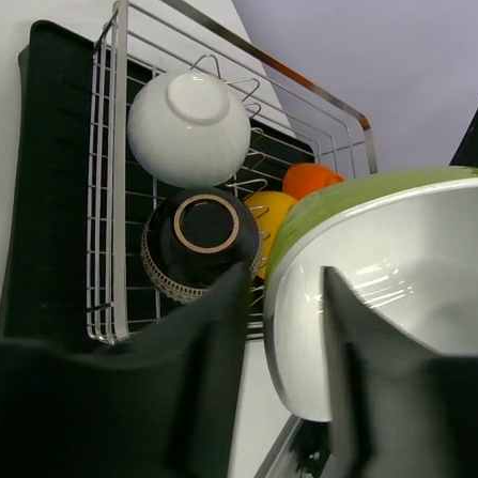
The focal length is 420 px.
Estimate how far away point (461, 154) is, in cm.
20.5
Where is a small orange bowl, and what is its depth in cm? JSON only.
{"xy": [306, 178], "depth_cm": 57.0}
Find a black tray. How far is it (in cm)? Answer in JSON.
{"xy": [44, 288], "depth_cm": 33.2}
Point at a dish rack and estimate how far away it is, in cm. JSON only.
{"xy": [329, 130], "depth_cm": 71.2}
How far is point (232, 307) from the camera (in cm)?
10.3
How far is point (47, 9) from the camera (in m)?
0.423
